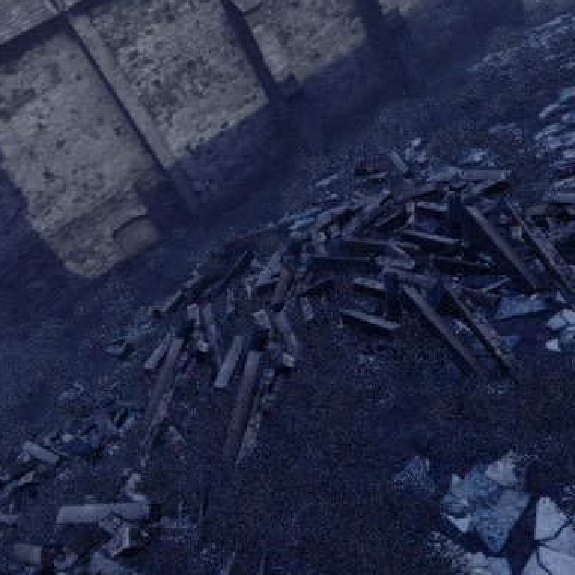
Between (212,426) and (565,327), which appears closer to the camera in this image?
(565,327)

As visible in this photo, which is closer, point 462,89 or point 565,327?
point 565,327

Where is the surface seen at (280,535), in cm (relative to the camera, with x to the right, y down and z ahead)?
(-7, 238, 456)

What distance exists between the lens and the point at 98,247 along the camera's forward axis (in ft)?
49.6

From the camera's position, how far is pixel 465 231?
25.9 ft

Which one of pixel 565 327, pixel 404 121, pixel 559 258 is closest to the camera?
pixel 565 327

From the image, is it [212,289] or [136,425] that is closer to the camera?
[136,425]

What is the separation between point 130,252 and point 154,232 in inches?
40.4

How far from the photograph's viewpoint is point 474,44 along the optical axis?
18.6 metres

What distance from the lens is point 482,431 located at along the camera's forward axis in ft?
15.7

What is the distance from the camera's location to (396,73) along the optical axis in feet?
54.8

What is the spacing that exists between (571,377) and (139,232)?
13.9 metres

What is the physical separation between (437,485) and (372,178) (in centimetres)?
756

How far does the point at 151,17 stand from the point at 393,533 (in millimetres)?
14388

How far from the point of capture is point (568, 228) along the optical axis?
21.2ft

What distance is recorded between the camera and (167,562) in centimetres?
522

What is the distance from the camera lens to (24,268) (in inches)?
563

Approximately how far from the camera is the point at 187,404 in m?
7.80

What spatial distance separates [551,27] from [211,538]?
17.4m

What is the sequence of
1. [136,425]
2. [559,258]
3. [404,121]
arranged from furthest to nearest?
[404,121] → [136,425] → [559,258]

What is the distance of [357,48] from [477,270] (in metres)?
12.5

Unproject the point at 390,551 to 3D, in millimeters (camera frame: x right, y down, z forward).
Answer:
(855, 2201, 3951)

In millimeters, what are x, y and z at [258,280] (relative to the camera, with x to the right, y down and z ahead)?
(-560, -111, 9142)
